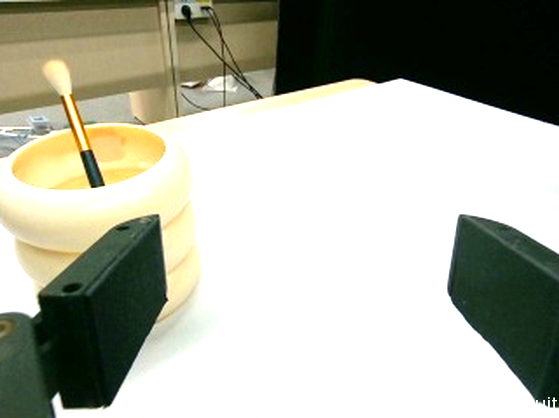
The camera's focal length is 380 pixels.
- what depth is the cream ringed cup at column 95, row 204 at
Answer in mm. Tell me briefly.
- About 172 millimetres from the camera.
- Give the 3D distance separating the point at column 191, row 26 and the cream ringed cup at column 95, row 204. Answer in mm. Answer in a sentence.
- My estimate is 1584 millimetres.
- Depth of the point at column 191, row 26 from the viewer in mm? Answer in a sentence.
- It's 1542 millimetres away.
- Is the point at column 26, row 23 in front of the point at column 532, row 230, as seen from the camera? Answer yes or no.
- No.
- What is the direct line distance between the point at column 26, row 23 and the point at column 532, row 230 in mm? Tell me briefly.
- Best guess: 1540 millimetres.
